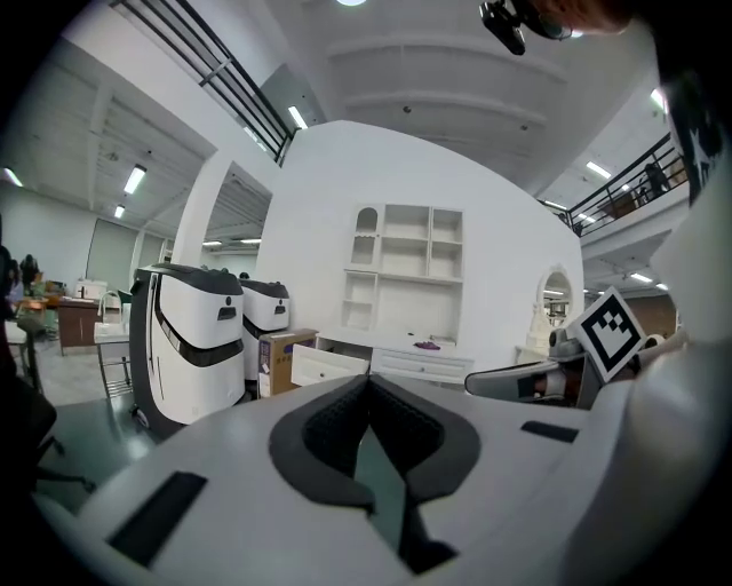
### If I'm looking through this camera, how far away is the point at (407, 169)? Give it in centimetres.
Estimated at 164.2 cm.

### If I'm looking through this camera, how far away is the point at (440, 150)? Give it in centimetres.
Estimated at 159.7 cm.

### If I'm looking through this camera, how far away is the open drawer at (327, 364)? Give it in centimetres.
Estimated at 78.0 cm.

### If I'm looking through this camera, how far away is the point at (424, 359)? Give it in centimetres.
Estimated at 92.0 cm.

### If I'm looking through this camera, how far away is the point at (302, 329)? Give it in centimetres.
Estimated at 155.3 cm.

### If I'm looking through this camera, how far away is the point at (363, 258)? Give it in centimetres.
Estimated at 141.8 cm.

